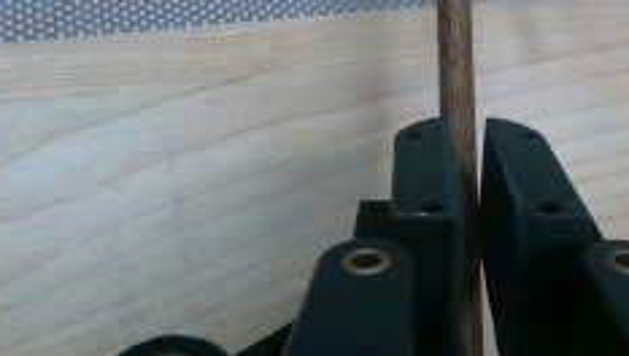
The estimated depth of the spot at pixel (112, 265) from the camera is 12 centimeters.
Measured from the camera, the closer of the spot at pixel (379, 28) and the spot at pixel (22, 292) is the spot at pixel (22, 292).
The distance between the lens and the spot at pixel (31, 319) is 12 centimeters.
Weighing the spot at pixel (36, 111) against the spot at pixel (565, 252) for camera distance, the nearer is the spot at pixel (565, 252).
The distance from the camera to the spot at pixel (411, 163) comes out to 9 centimeters.
